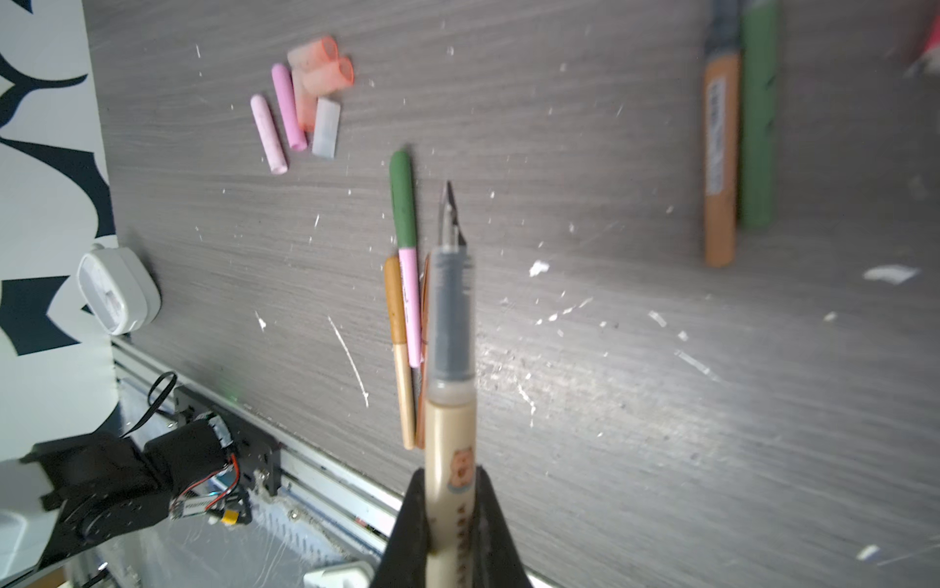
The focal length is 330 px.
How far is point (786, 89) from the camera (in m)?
0.134
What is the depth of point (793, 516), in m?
0.154
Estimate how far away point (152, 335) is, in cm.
46.0
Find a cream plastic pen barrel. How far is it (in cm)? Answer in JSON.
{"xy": [455, 446], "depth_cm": 7.4}
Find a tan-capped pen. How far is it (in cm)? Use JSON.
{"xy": [393, 268], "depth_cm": 22.9}
